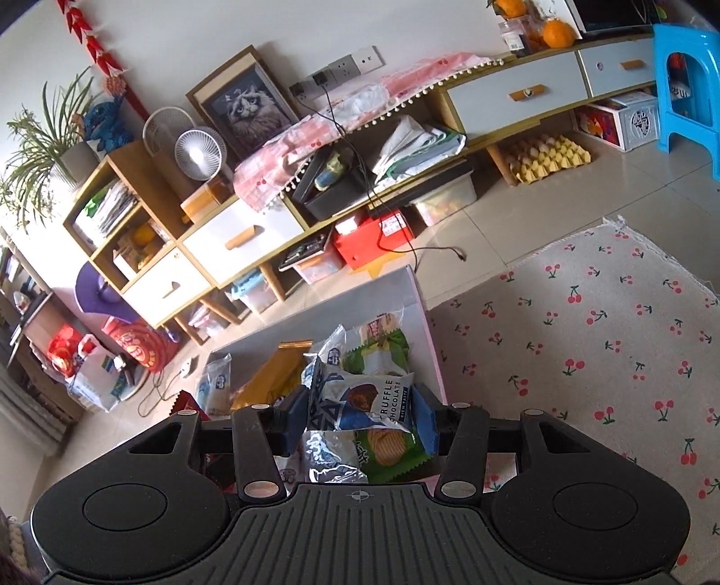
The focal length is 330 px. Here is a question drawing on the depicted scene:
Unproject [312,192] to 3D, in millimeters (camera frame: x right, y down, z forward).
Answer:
(-137, -332, 905)

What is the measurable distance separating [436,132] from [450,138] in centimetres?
6.1

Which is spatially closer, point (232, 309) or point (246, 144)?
point (246, 144)

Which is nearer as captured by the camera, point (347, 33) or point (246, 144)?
point (347, 33)

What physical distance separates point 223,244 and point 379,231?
0.483 m

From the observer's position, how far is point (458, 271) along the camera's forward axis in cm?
82.2

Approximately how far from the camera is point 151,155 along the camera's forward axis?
92.1 cm

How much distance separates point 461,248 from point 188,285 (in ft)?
2.952

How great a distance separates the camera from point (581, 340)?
0.205m

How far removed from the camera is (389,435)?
7.70 inches

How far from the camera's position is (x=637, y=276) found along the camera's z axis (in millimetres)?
199

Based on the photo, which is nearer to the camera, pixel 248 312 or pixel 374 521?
pixel 374 521

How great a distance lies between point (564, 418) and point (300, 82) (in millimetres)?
1123

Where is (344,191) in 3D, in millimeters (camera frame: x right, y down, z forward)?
(-47, -330, 890)

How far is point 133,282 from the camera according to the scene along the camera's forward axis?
102.3 cm

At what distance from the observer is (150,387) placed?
1.288 metres

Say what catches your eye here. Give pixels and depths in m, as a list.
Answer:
- cherry-print cloth (585, 342): 0.202 m
- yellow-brown pouch (266, 383): 0.277 m
- green biscuit packet (387, 450): 0.191 m

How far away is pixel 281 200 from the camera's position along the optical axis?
906mm
